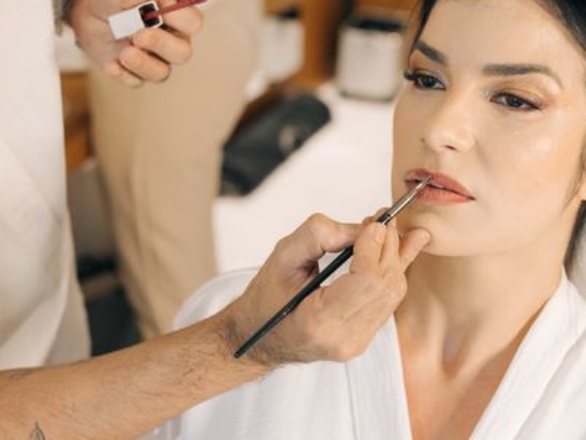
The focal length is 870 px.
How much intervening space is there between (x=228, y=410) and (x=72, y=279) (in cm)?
28

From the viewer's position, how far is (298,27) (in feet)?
9.49

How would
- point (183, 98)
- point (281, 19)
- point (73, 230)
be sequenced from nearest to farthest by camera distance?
point (183, 98), point (73, 230), point (281, 19)

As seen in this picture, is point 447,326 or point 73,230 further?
point 73,230

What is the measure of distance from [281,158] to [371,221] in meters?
1.71

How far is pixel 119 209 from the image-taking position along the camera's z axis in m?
1.68

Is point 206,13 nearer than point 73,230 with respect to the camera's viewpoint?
Yes

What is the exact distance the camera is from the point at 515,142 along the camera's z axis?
87cm

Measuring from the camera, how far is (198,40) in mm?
1592

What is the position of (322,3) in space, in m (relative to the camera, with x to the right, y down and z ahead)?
(0.10, -0.74, 2.95)

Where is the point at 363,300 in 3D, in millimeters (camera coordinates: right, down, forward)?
(56, 65, 709)

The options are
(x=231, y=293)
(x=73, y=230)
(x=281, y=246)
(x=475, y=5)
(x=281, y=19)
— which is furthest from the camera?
(x=281, y=19)

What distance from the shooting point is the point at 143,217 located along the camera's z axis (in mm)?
1663

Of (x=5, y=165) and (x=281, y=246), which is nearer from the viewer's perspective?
(x=281, y=246)

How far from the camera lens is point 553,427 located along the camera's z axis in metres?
0.96

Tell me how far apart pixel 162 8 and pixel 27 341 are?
43 cm

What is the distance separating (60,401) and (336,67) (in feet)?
7.86

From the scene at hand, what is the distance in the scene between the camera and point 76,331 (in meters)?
1.19

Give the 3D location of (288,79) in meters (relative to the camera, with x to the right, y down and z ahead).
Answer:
(-0.01, -0.48, 2.93)

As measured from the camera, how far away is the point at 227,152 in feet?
8.05

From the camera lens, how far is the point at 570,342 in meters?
0.99

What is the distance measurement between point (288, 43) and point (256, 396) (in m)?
2.03

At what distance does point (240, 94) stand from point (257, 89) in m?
1.06
